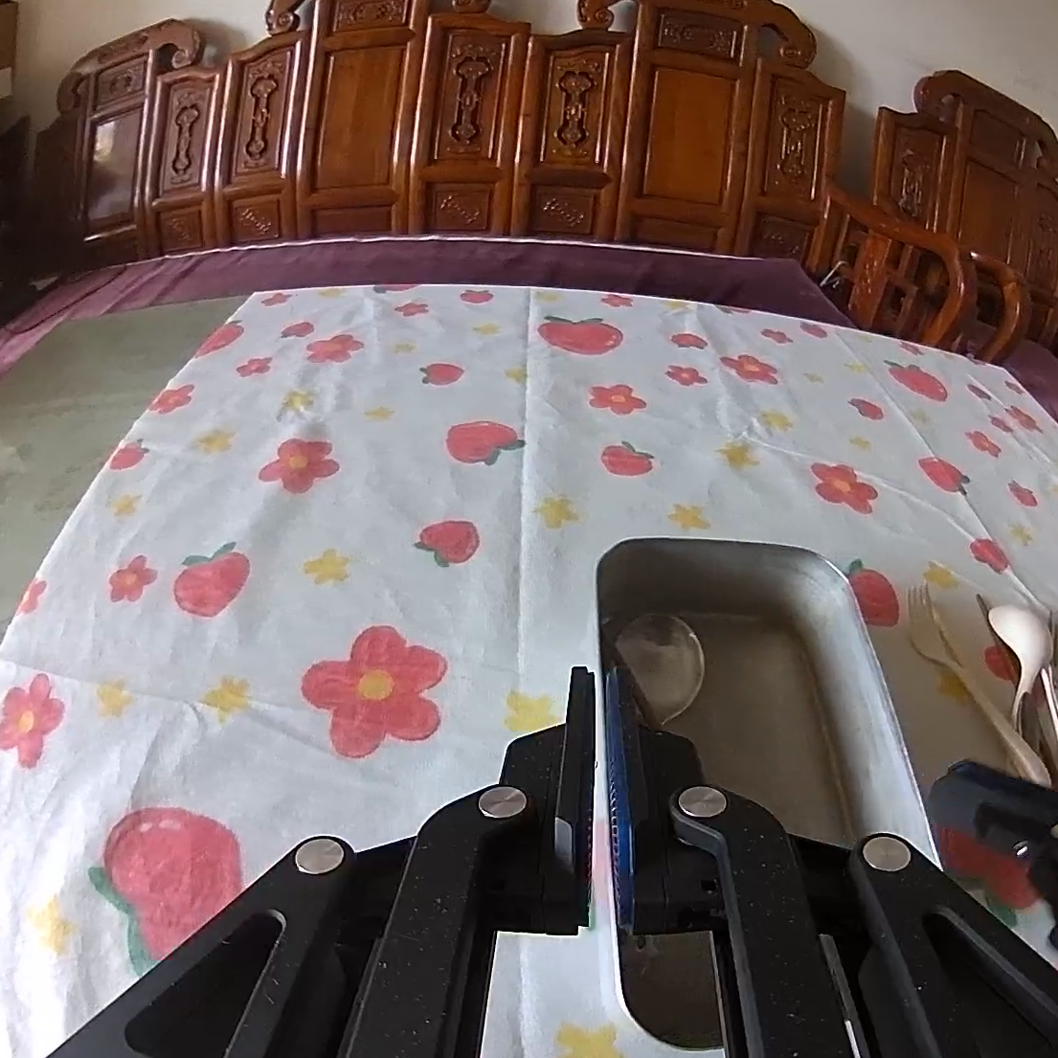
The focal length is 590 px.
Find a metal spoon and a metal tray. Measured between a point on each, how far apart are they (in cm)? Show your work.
Metal spoon: at (663, 660), depth: about 26.3 cm
Metal tray: at (852, 655), depth: about 24.9 cm
Difference across the image: about 8.7 cm
Depth difference = 26.3 - 24.9 = 1.4 cm
Total distance = sqrt(difference across the image^2 + depth difference^2) = sqrt(8.7^2 + 1.4^2) = 8.8 cm
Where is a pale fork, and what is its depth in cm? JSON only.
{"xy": [929, 631], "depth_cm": 31.8}
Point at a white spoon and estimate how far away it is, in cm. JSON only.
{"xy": [1017, 631], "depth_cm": 29.6}
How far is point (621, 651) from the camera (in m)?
0.266
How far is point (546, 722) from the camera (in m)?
0.254
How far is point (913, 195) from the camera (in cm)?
109.2
